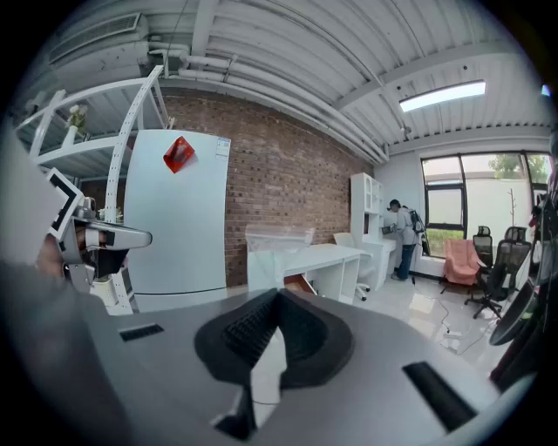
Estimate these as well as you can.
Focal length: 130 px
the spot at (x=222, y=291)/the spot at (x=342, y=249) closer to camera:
the spot at (x=222, y=291)
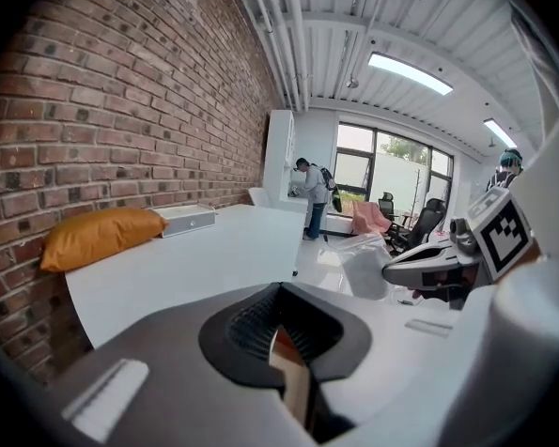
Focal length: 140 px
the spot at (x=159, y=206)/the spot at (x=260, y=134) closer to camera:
the spot at (x=159, y=206)
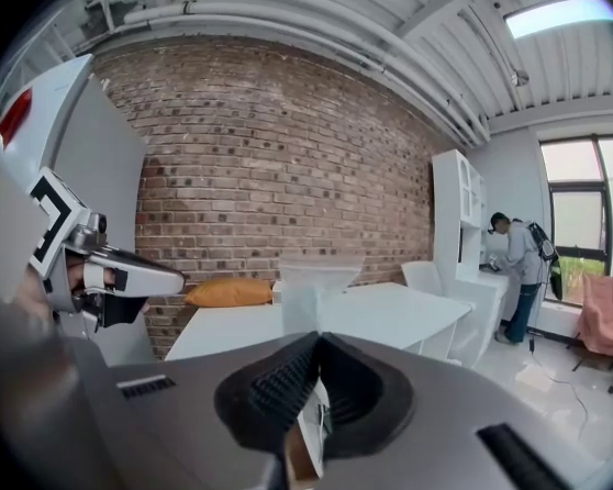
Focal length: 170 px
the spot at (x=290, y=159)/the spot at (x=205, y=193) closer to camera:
the spot at (x=205, y=193)
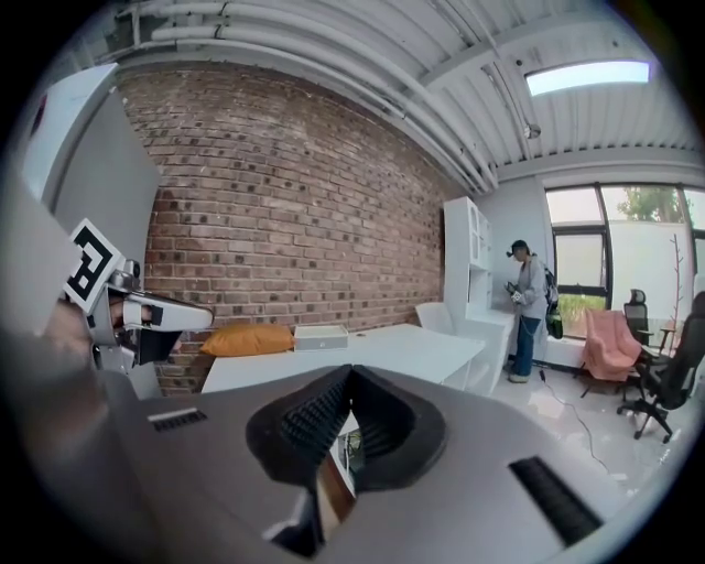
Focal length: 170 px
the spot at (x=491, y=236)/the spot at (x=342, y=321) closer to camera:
the spot at (x=342, y=321)
